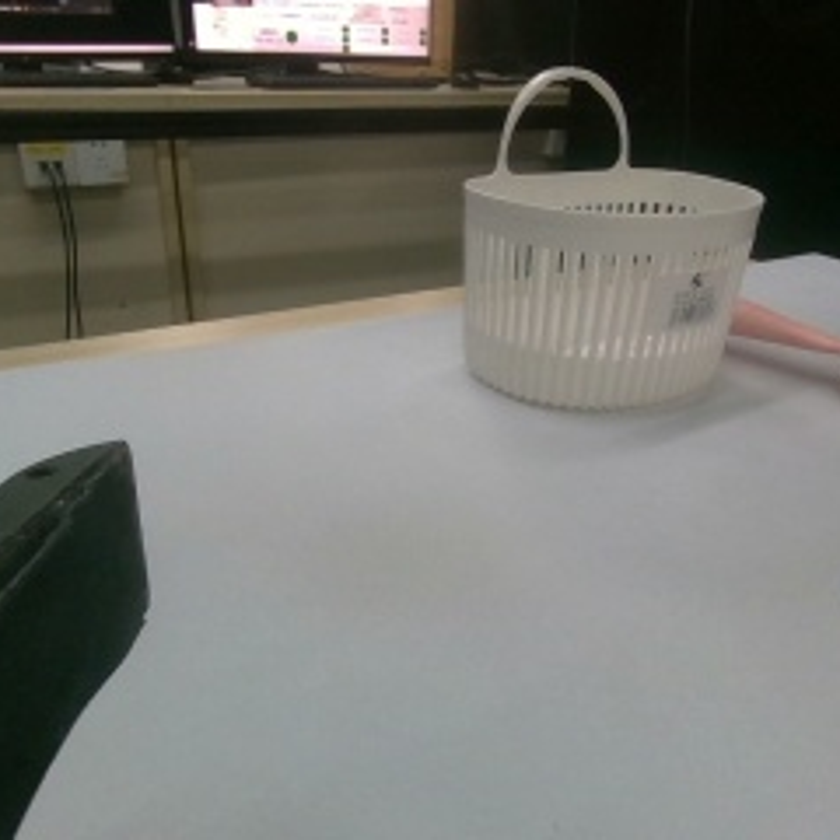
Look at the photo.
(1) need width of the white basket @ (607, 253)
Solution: 0.141 meters
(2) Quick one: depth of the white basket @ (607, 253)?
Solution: 0.340 meters
